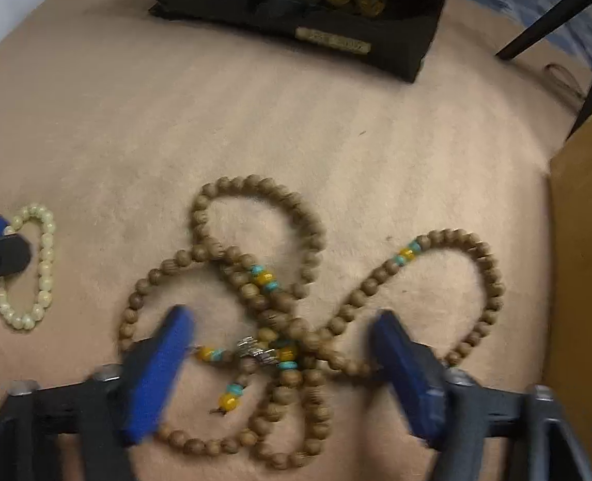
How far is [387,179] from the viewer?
142mm

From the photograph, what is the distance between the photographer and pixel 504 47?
199 millimetres

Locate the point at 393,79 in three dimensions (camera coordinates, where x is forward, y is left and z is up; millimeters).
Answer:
(172, -62, 99)

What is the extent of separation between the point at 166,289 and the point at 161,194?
0.04m

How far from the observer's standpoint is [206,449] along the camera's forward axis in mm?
91

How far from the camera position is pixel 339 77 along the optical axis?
0.17 metres

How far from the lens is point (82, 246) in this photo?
0.12m

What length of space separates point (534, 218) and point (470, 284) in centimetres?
6.5

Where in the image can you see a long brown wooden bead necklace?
(277,260)

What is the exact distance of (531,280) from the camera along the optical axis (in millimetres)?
124

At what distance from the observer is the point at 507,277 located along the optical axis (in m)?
0.12

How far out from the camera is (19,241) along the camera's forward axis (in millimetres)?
111

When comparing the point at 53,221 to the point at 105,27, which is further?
the point at 105,27

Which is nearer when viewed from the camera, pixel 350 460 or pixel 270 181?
pixel 350 460

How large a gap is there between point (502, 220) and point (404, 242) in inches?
2.36

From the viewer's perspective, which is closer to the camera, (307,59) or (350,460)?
(350,460)

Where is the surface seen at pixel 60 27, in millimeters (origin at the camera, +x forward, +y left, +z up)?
(205, 244, 222)

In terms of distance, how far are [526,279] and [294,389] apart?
0.12 metres
